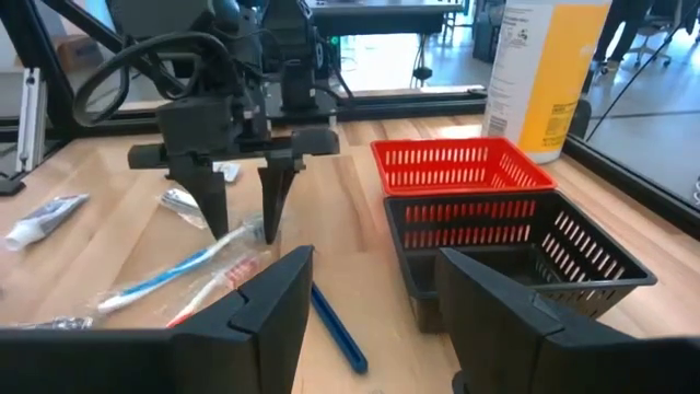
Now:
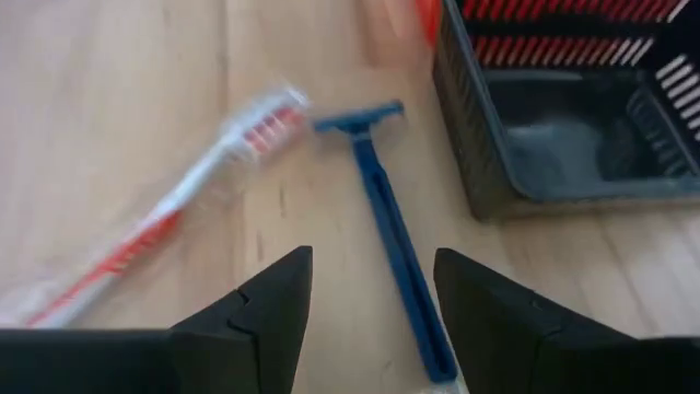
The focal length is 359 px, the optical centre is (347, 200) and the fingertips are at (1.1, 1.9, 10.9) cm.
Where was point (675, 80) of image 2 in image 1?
[550, 247]
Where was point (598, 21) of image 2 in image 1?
[488, 218]
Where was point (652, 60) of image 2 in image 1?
[535, 237]
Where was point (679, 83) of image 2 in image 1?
[553, 248]
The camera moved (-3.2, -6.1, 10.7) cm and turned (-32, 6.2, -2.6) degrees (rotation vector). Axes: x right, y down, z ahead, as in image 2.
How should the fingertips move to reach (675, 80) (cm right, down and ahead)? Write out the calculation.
Match in image 1: (550, 247)
Lens distortion: small
With the camera's turn undone = (550, 247) rotated by (32, -6.2, 2.6) degrees = (517, 48)
Parallax in x = 517 − 675 = -158 px
Pixels from centre = 517 − 347 = 170 px
Depth = (focal length × move right − pixels from centre × move ahead) ÷ parallax = (359 × (-3.2) − 170 × 10.7) ÷ (-158) = (-1148.8 − 1819) ÷ (-158) = -2967.8 ÷ (-158) = 18.8 cm
Right of the camera ≈ 17.4 cm
Down from the camera ≈ -6.4 cm
Offset = (right, down, depth) − fingertips = (17.4, -6.4, 18.8) − (1.1, 1.9, 10.9) = (16.3, -8.3, 7.9) cm
Between the fingers? no
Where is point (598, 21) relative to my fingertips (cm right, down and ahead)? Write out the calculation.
Match in image 1: (488, 218)
Lens distortion: small
With the camera's turn undone = (488, 218) rotated by (32, -6.2, 2.6) degrees = (463, 10)
Parallax in x = 463 − 598 = -135 px
Pixels from centre = 463 − 347 = 116 px
Depth = (focal length × move right − pixels from centre × move ahead) ÷ parallax = (359 × (-3.2) − 116 × 10.7) ÷ (-135) = (-1148.8 − 1241.2) ÷ (-135) = -2390 ÷ (-135) = 17.7 cm
Right of the camera ≈ 12.6 cm
Down from the camera ≈ -9.0 cm
Offset = (right, down, depth) − fingertips = (12.6, -9.0, 17.7) − (1.1, 1.9, 10.9) = (11.5, -10.9, 6.8) cm
Between the fingers? no
